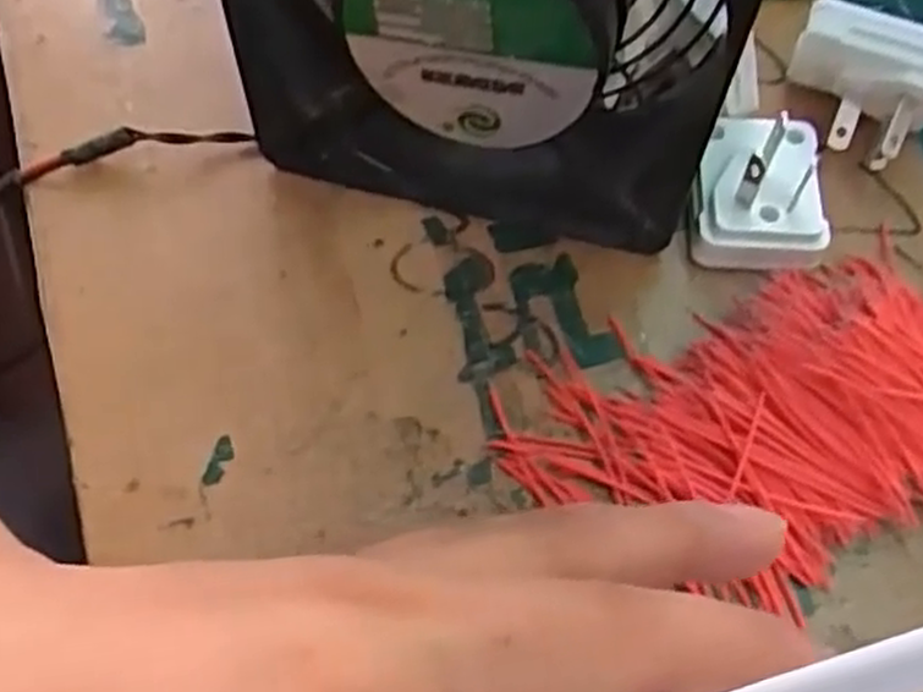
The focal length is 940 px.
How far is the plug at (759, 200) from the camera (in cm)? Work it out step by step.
Endpoints: (759, 117), (759, 270)
Physical size ≈ 4.3 cm
Size in pixels = 270 - 117 = 153 px
Depth = focal length * physical size / size in pixels = 940 * 4.3 / 153 = 26.4 cm
